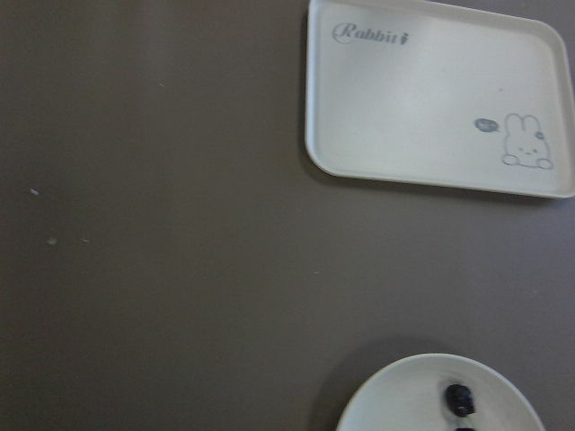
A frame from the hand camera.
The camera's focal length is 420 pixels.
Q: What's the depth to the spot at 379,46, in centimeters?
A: 46.9 centimeters
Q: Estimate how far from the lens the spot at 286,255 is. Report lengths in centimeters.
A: 39.9 centimeters
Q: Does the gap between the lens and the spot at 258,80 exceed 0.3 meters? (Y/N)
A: Y
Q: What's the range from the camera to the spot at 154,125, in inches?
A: 16.2 inches
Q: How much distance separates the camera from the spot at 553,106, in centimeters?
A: 48.2 centimeters
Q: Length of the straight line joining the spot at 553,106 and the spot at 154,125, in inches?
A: 17.6 inches
